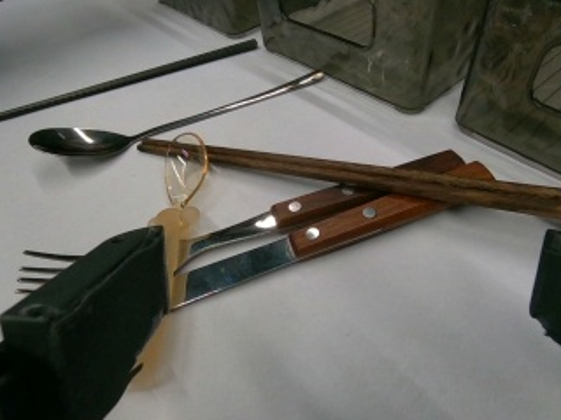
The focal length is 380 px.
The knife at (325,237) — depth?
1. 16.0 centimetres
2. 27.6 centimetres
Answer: 1
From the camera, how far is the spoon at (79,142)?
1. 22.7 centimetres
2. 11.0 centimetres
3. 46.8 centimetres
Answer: 1
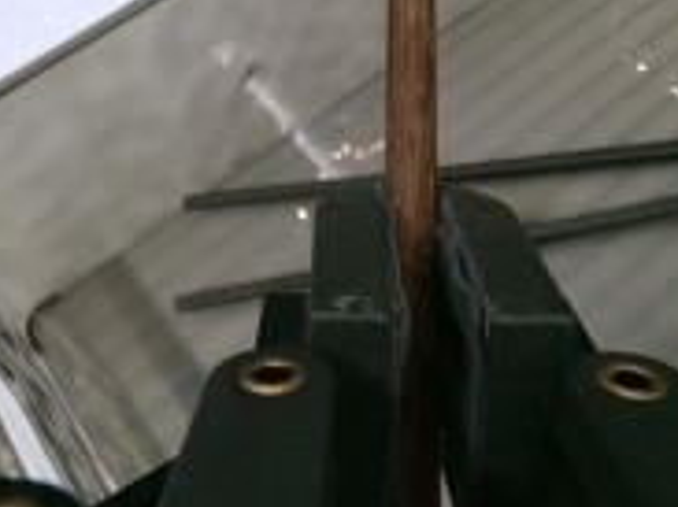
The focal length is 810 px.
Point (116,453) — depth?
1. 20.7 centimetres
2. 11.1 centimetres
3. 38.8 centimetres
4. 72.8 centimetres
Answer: 1
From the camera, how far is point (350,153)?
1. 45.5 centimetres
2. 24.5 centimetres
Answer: 2
